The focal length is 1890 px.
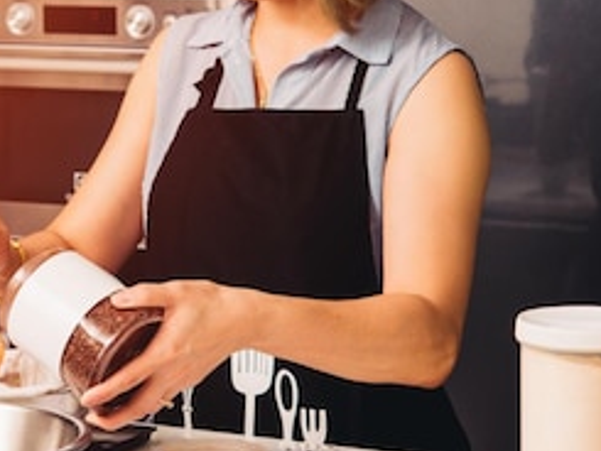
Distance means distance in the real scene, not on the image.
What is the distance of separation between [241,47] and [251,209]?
0.70ft

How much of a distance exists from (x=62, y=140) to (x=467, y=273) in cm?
139

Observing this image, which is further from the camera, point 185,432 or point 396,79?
point 396,79

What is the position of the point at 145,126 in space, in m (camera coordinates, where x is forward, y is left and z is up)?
(2.48, 0.20, 0.13)

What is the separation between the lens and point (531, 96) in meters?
2.95

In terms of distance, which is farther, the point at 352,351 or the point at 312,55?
the point at 312,55

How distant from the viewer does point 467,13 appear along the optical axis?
2.98 m

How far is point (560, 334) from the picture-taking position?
59.4 inches

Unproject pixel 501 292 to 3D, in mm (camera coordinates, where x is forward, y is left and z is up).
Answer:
(3006, -313, -106)

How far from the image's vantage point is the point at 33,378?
6.24ft

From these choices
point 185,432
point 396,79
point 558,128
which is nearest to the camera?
point 185,432

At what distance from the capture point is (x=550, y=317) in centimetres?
158

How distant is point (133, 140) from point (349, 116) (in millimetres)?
319

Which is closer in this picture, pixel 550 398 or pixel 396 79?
pixel 550 398

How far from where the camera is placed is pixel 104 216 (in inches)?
96.8

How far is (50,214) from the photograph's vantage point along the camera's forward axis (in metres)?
3.33

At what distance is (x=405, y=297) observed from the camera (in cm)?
205

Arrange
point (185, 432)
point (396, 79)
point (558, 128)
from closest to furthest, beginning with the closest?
point (185, 432) → point (396, 79) → point (558, 128)

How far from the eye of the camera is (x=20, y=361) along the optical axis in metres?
1.91

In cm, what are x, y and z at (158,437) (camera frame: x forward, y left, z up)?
(194, 15, -22)

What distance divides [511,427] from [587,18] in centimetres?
65

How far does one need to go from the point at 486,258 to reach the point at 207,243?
72 cm

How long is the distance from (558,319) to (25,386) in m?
0.58
